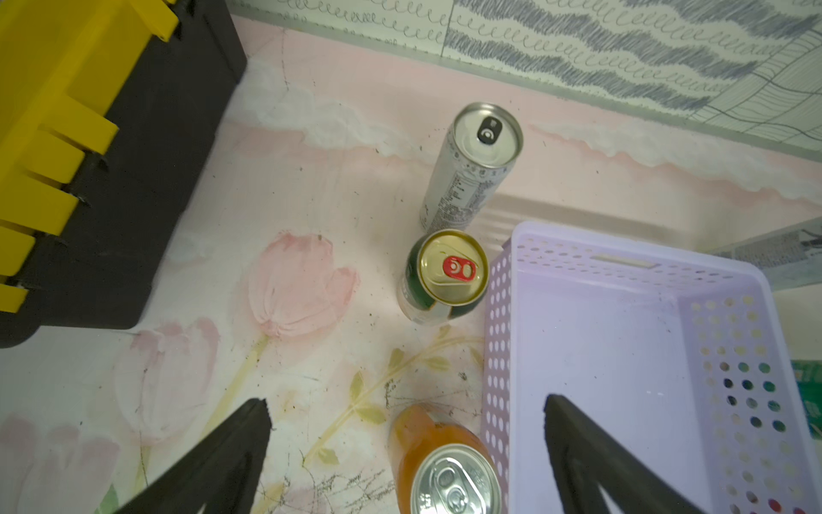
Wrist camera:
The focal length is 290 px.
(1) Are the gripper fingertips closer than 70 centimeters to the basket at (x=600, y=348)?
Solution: Yes.
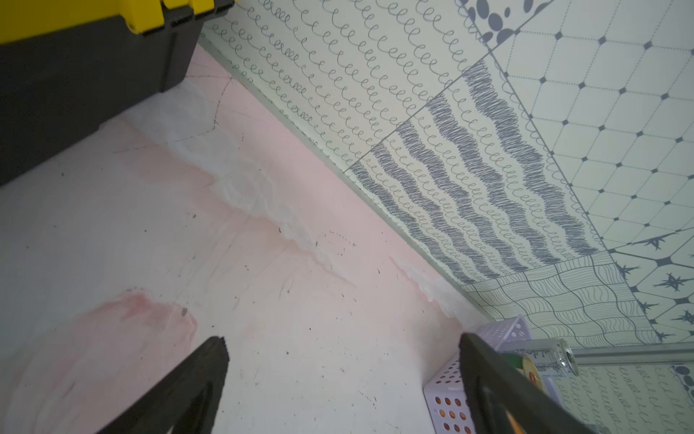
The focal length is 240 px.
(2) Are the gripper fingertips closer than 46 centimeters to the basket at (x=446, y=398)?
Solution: Yes.
